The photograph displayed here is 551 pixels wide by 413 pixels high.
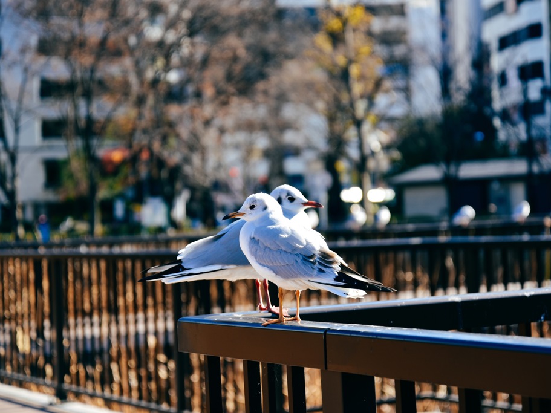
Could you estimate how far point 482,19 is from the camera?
3994 centimetres

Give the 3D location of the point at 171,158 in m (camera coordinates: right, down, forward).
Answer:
(-4.50, -2.07, 33.71)

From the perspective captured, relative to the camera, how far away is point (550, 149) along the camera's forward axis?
1216 inches

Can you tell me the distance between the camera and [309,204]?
3.10 m

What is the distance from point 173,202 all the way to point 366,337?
1414 inches

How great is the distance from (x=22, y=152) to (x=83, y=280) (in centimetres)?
5287

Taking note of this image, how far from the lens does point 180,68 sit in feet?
107

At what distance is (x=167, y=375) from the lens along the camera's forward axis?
709 centimetres

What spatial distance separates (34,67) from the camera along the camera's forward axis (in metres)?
24.7

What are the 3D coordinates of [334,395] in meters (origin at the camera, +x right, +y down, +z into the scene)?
(0.17, 0.53, 2.17)

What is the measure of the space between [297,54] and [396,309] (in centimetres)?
3817

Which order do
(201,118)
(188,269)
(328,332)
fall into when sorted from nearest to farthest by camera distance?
(328,332) < (188,269) < (201,118)

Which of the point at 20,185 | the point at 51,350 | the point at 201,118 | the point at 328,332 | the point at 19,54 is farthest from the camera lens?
the point at 20,185

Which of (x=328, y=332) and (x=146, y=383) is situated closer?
(x=328, y=332)

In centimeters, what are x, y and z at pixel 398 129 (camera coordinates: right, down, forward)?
(686, -433, 4346)

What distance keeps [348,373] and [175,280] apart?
2.79 ft

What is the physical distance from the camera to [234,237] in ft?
10.5

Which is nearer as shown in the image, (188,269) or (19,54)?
(188,269)

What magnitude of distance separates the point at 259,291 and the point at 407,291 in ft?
23.8

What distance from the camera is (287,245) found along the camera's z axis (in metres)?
2.41

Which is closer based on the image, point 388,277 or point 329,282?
point 329,282

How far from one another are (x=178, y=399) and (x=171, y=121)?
1100 inches

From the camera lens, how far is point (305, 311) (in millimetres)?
2808
